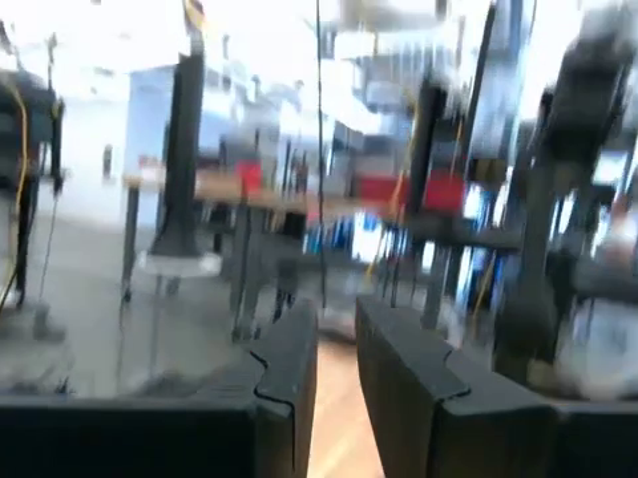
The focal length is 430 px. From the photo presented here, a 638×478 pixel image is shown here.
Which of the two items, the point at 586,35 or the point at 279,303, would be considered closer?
the point at 586,35

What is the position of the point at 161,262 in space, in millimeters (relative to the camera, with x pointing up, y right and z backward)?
(-105, -707, -1888)

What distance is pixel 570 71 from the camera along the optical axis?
45.1 cm

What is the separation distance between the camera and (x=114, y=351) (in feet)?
7.84

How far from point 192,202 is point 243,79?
2.88 meters

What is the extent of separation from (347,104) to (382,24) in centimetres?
86.7

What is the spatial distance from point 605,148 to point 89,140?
16.816 ft

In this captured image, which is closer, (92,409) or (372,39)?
(92,409)

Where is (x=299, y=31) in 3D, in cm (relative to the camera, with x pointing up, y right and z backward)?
(213.3, -20.4, -441.4)

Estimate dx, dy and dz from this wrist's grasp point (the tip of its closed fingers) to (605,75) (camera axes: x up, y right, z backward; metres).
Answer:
(0.184, 0.280, -0.332)

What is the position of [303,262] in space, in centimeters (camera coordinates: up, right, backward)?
(-14.4, -9.9, -265.0)

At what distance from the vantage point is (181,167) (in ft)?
6.39

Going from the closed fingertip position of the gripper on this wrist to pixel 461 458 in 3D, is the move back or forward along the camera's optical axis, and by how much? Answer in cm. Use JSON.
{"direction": "back", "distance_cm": 5.7}

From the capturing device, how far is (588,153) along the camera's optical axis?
43.6 cm

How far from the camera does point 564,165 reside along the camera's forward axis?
1.472ft

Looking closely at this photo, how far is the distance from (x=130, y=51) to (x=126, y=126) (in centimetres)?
79.0

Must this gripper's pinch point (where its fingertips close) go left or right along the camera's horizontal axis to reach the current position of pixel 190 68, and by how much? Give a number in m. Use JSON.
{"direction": "left", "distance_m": 0.581}

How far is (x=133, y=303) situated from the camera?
10.834 ft

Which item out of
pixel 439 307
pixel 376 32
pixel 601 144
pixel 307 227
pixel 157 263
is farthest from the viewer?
pixel 376 32

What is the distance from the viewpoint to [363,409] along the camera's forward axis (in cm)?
58.6

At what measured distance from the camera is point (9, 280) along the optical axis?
266.9 cm

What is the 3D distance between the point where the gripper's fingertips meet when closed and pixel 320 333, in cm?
74.1

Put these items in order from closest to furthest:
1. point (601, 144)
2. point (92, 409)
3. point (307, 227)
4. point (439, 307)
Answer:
point (92, 409)
point (601, 144)
point (439, 307)
point (307, 227)

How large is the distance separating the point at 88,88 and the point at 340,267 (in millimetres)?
3740

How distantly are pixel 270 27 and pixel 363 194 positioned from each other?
2.86 m

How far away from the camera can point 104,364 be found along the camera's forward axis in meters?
2.20

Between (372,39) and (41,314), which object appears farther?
(372,39)
